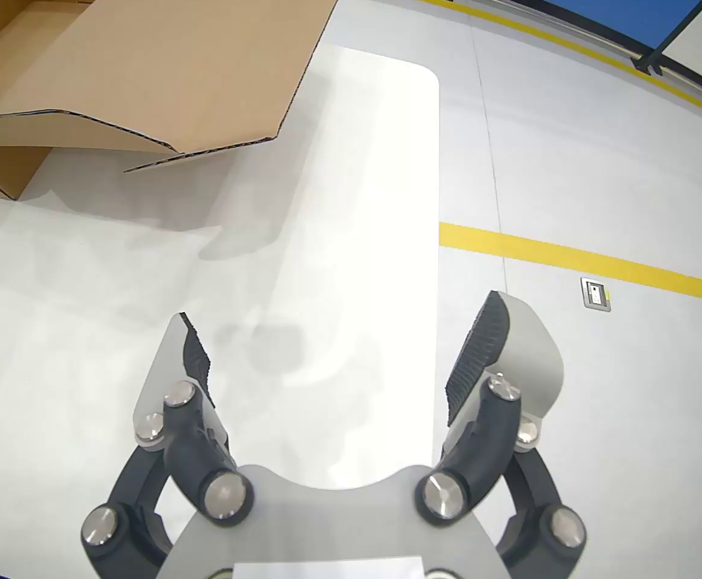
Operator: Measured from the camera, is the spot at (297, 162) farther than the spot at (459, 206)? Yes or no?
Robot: no
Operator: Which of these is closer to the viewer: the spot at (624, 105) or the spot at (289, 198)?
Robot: the spot at (289, 198)
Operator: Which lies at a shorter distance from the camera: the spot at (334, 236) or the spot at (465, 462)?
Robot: the spot at (465, 462)
